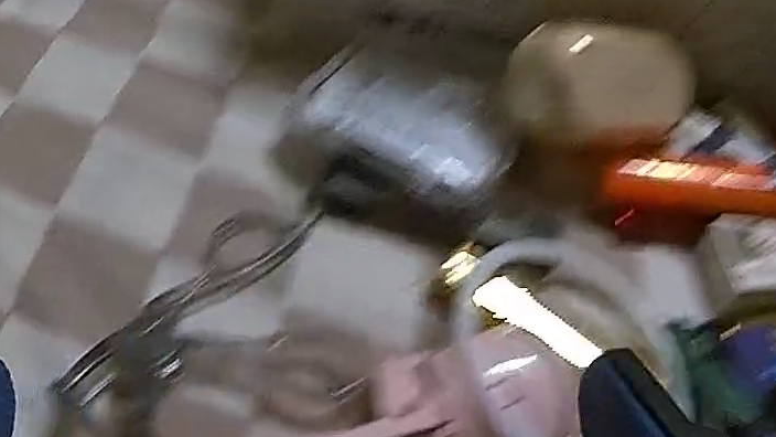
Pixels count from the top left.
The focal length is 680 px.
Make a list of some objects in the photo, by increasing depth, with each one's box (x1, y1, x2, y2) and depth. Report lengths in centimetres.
silver eyelash curler: [51, 210, 322, 433], 17.9 cm
beige oval case: [502, 21, 694, 146], 19.8 cm

